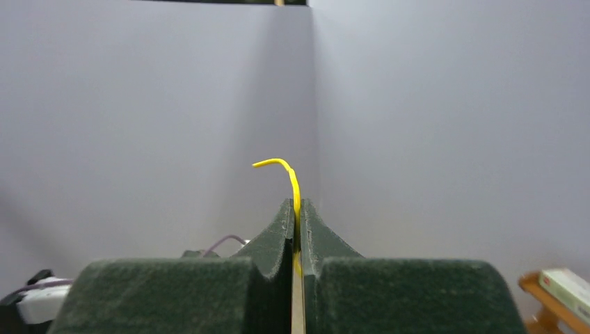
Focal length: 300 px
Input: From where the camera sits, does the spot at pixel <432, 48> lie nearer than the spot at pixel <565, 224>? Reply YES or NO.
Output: NO
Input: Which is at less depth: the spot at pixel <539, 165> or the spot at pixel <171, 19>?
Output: the spot at pixel <539, 165>
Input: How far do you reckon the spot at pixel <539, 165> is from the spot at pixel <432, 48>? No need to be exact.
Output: approximately 346 mm
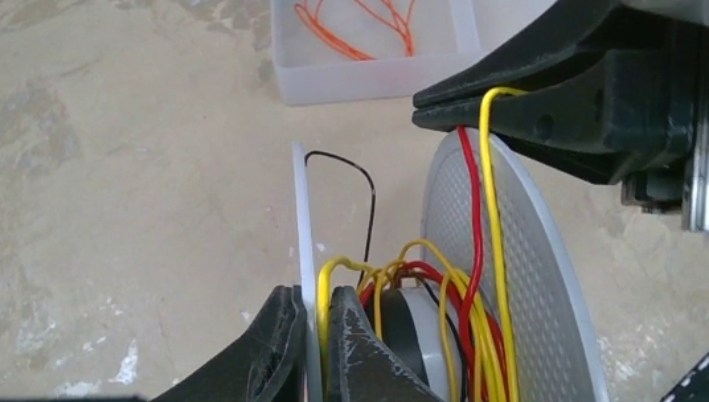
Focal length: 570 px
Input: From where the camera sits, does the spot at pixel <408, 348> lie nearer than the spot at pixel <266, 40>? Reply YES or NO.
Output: YES
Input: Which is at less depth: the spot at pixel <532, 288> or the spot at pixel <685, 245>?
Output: the spot at pixel <532, 288>
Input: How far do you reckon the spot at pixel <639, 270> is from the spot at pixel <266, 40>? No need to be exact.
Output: approximately 334 mm
